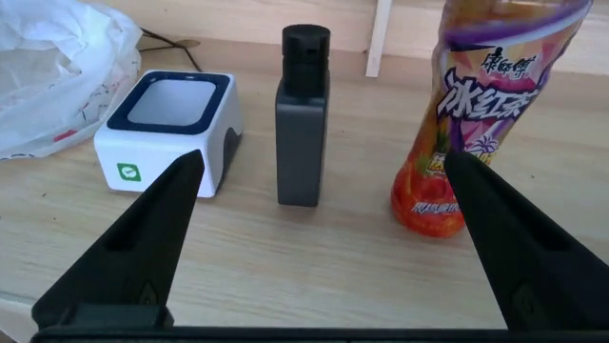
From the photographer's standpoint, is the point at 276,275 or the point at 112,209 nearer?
the point at 276,275

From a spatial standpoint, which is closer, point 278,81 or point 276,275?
point 276,275

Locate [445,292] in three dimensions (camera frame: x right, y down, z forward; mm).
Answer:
(95, 81, 213)

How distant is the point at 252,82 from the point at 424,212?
32.0 centimetres

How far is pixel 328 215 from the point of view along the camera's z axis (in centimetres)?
26.2

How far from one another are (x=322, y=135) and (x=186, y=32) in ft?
1.638

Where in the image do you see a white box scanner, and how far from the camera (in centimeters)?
(171, 133), 24.8 centimeters

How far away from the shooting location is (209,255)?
23.1 cm

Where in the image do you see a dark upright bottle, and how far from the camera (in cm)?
(304, 124), 20.8 cm

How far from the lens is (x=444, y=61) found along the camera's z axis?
0.572 ft

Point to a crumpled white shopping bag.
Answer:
(57, 77)

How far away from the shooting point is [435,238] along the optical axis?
245 millimetres

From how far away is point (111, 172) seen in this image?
0.262 metres

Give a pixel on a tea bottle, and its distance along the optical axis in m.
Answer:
(476, 113), 0.176 m

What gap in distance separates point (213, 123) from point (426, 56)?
0.398m

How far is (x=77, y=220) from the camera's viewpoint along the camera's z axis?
25.5 cm

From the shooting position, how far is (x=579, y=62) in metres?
0.477

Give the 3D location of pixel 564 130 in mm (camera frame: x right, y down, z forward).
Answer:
(308, -49, 374)

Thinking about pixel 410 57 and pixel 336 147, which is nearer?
pixel 336 147

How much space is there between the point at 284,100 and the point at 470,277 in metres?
0.177

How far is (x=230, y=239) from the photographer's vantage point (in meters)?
0.242
